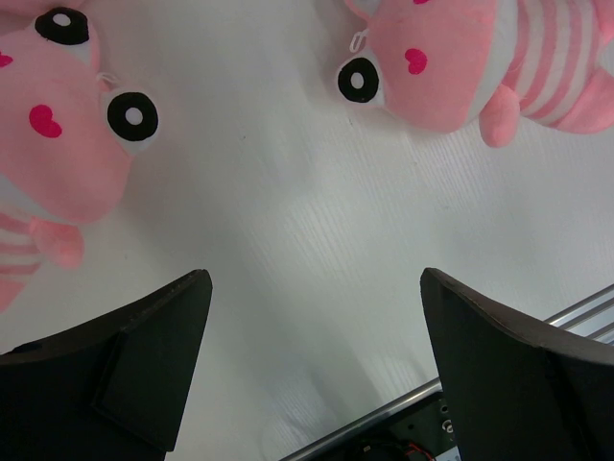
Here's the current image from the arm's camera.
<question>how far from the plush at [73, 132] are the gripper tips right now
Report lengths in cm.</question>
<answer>16.2</answer>
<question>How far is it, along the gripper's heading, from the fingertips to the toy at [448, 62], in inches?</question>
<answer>5.6</answer>
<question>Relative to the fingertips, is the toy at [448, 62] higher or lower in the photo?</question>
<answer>higher</answer>
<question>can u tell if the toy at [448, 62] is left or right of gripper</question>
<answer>right</answer>
